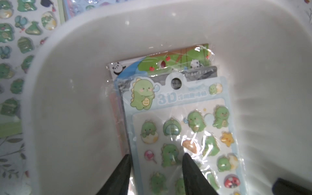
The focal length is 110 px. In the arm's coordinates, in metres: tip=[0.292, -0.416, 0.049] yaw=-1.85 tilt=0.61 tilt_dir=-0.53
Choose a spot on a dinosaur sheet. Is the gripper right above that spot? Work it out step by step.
Dinosaur sheet: pixel (179, 128)
Going straight down, the gripper lands at: (156, 159)
Gap right in the image ~ 0.015 m
Gap up in the image ~ 0.026 m
Image right, in the arm's axes = (cos(yaw), sin(yaw)) = (cos(-1.85), sin(-1.85)) = (-0.276, -0.961)
Image up, in the arm's axes = (-sin(yaw), cos(yaw)) = (0.961, -0.276)
Move = gap right * image right + gap up * image up = 0.015 * (-0.276, -0.961) + 0.026 * (0.961, -0.276) = (0.021, -0.022) m
Target = tip + move = (0.292, -0.416) + (0.021, -0.022) = (0.313, -0.438) m
Distance to move = sqrt(0.021**2 + (-0.022)**2) = 0.030 m
Lined up (within 0.02 m)? 0.030 >= 0.02, so no
